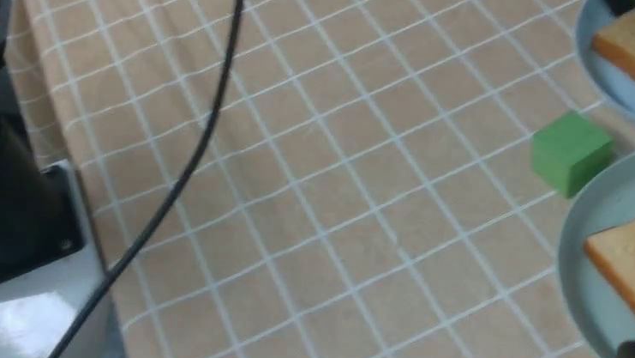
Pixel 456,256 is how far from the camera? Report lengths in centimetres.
~48.4 centimetres

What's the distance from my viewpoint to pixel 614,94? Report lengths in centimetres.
~53.6 centimetres

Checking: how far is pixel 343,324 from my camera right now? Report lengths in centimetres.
~46.9 centimetres

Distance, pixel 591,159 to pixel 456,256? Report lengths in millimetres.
~103 millimetres

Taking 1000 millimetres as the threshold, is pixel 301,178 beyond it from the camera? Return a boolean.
False

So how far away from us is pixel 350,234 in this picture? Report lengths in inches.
~20.1 inches

